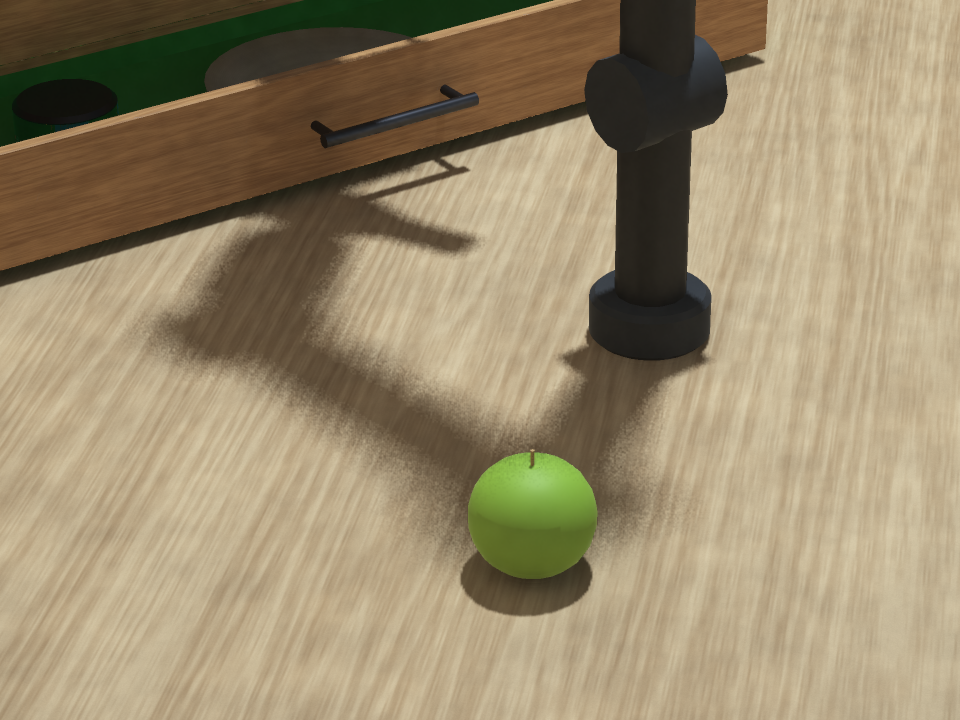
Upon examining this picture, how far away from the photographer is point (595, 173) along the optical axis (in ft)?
6.714

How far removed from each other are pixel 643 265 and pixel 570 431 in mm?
139

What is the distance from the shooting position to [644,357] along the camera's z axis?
1.777 m

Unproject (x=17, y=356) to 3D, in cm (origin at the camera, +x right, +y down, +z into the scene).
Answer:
(-32.6, -0.2, 179.6)

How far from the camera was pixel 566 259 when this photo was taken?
191.7cm

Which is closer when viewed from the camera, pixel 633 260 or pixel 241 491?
pixel 241 491

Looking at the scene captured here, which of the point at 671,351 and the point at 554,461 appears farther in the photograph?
the point at 671,351

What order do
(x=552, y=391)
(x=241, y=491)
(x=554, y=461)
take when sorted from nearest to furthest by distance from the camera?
(x=554, y=461)
(x=241, y=491)
(x=552, y=391)

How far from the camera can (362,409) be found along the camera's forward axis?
1.728m

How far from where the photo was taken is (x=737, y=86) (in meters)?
2.195

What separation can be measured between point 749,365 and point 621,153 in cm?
17.6

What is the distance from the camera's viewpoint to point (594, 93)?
172.0 centimetres

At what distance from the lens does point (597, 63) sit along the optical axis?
1.707m

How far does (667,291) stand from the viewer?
1774 mm

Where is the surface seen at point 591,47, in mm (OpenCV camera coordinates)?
(93, -260, 2117)

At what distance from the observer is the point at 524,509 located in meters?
1.508

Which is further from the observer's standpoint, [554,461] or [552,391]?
[552,391]

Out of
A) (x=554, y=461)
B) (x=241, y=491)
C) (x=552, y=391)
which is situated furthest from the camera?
(x=552, y=391)

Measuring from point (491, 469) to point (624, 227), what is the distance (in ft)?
0.942

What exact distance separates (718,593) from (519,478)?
140mm

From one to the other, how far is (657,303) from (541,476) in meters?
0.293

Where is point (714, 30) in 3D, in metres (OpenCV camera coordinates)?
(0.201, -0.283, 2.188)

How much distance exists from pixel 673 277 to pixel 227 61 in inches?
22.37
